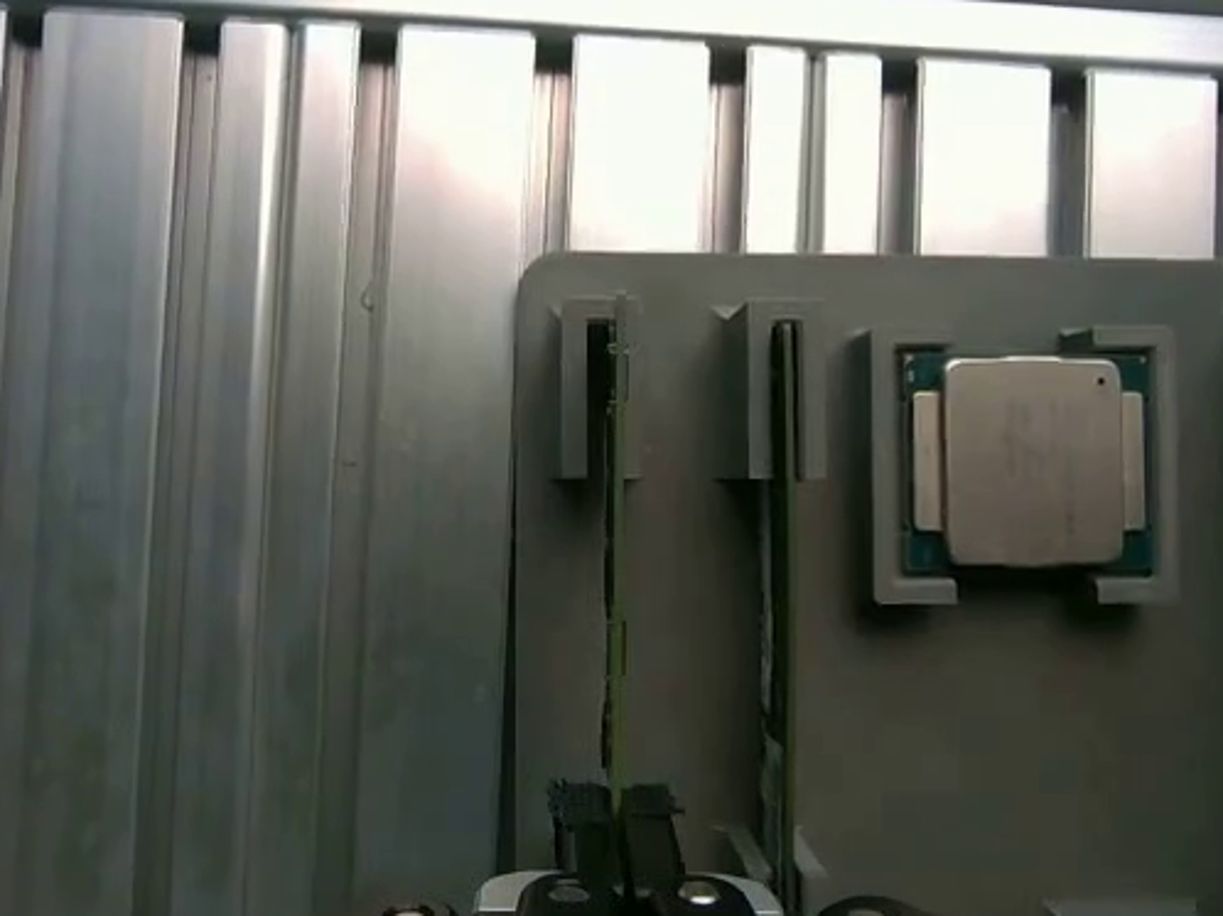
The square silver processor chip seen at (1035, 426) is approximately 3.7 cm in width.
